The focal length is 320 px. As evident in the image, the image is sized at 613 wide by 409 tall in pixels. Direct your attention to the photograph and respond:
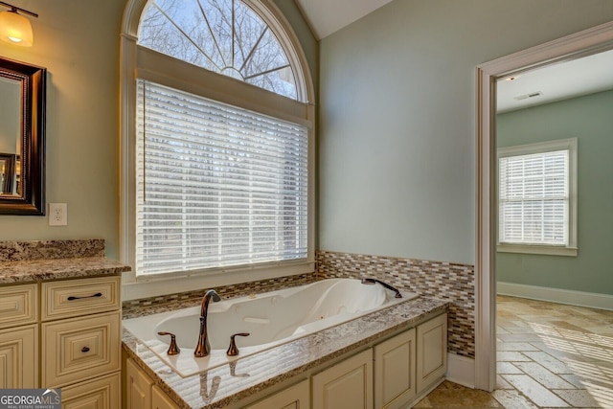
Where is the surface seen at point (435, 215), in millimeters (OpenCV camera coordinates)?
(1013, 90, 2482)

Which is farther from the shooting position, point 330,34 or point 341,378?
point 330,34

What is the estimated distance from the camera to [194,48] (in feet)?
8.00

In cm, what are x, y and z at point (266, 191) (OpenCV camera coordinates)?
(-36, -12, 286)

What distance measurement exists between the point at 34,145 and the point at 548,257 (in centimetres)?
579

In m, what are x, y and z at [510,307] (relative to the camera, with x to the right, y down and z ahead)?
(2.73, 1.38, 4.22)

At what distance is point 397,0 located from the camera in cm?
276

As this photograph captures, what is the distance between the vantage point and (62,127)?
1.84m

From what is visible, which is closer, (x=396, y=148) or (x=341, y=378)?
(x=341, y=378)

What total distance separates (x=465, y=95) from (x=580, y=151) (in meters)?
3.19

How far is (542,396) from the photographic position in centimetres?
211

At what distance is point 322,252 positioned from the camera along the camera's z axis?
3283 millimetres

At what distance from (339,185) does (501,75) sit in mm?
1585

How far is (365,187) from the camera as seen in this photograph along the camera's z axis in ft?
9.69

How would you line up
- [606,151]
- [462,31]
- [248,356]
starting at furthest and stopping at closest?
[606,151], [462,31], [248,356]

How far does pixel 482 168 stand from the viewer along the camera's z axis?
87.2 inches

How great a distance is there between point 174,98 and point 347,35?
6.08 ft

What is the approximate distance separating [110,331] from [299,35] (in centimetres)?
298

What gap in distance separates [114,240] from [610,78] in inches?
213

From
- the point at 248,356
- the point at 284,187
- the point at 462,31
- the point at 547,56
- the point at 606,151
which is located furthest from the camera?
the point at 606,151

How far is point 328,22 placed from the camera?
10.5 feet

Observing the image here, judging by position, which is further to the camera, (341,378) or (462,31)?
(462,31)

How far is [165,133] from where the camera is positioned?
220cm
